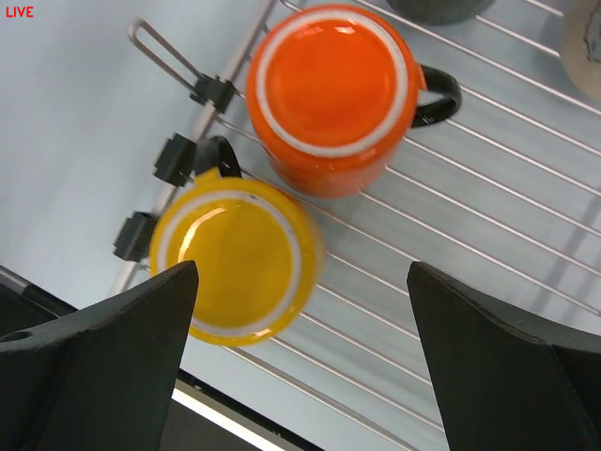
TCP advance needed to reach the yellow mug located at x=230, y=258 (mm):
17
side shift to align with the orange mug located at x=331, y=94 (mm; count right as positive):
+14
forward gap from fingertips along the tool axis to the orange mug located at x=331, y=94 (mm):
76
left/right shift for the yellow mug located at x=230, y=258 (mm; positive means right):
-34
